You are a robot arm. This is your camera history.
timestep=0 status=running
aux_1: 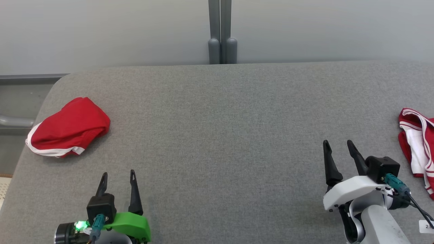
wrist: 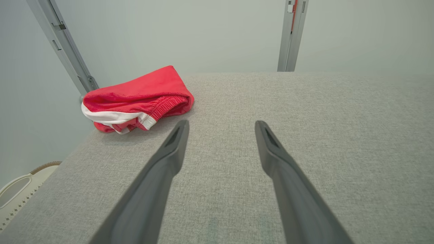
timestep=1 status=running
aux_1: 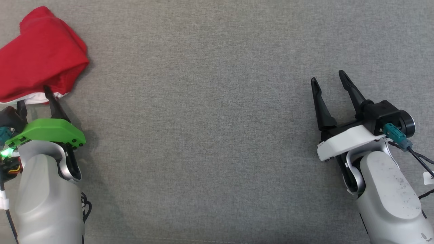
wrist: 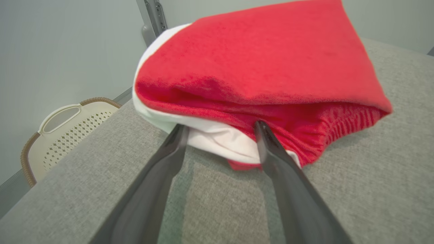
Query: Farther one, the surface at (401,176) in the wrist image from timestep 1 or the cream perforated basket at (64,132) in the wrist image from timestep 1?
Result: the cream perforated basket at (64,132) in the wrist image from timestep 1
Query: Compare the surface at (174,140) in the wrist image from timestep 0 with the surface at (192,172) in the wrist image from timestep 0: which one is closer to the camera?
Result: the surface at (174,140) in the wrist image from timestep 0
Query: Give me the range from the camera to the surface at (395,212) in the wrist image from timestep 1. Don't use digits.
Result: eight centimetres
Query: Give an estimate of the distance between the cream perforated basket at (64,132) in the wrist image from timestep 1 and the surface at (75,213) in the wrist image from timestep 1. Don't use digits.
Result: forty-nine centimetres
